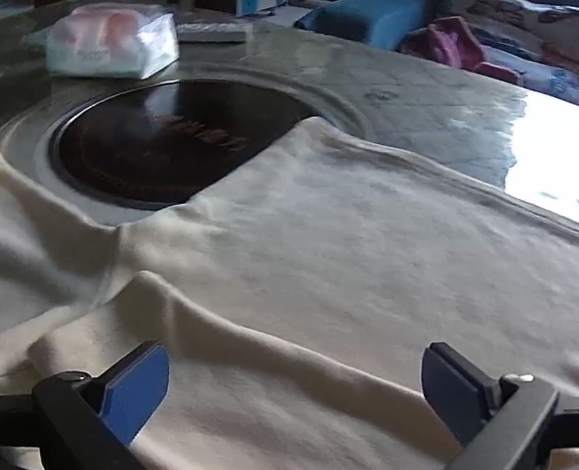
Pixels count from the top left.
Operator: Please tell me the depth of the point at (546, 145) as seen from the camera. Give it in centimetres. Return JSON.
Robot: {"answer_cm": 44.7}
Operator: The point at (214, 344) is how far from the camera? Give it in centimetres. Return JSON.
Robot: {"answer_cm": 22.2}
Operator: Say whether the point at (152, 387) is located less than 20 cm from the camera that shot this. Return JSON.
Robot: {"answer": true}
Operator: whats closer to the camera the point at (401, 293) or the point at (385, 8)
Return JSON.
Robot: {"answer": "point at (401, 293)"}
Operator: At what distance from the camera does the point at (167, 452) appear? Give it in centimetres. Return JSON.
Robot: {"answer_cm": 17.9}
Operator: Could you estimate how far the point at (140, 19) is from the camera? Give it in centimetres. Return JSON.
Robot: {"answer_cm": 48.1}
